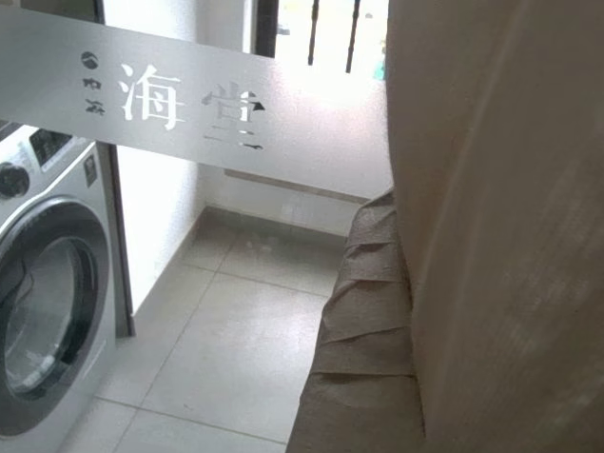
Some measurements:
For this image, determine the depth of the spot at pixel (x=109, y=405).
It's 159 centimetres away.
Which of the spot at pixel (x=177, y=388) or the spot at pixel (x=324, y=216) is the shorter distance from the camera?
The closer one is the spot at pixel (x=177, y=388).
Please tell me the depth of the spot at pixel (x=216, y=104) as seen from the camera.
Close to 37 centimetres.
